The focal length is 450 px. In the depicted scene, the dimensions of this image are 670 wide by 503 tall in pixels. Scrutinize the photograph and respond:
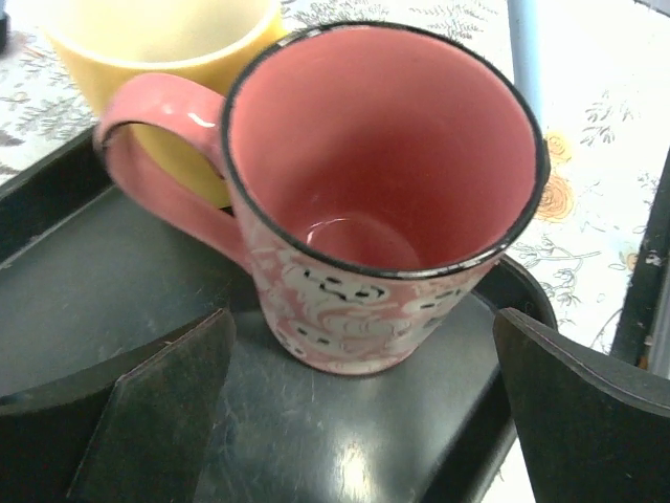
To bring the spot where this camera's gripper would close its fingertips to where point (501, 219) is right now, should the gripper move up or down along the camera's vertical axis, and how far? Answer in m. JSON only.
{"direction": "up", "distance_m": 0.029}

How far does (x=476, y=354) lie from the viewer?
214mm

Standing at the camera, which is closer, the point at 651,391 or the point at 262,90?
the point at 651,391

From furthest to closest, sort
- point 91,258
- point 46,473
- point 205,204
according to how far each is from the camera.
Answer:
point 91,258 → point 205,204 → point 46,473

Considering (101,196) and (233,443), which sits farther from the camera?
(101,196)

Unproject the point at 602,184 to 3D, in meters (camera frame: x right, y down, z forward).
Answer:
(0.167, -0.042, 0.268)

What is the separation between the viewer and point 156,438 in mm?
98

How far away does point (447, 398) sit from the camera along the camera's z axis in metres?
0.204

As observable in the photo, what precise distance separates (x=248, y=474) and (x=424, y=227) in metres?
0.126

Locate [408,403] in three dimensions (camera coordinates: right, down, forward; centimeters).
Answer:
(3.4, 7.0, 20.2)

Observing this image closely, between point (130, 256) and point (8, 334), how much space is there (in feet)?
0.190

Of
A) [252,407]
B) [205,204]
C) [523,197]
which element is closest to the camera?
[523,197]

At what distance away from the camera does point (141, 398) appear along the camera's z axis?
9.2 cm

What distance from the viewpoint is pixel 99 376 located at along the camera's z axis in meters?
0.091

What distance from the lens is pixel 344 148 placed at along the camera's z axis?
0.174 m

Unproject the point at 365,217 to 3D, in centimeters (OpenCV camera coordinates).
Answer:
(1.5, -1.6, 21.1)

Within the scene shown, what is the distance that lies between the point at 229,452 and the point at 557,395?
14.1 centimetres

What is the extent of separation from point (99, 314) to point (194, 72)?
12.4 centimetres

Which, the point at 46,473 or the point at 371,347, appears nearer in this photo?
the point at 46,473

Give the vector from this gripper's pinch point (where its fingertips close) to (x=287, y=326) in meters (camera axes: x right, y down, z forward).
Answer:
(-0.028, 0.007, 0.019)

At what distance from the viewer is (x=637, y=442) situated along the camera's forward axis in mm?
68

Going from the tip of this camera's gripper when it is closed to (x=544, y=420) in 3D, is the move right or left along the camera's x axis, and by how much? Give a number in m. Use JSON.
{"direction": "right", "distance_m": 0.040}

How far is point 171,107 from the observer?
127 millimetres

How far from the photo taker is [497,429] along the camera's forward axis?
0.183 metres

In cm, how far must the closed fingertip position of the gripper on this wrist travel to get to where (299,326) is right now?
2.3

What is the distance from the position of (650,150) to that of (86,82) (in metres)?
0.321

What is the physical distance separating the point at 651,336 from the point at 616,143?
128 mm
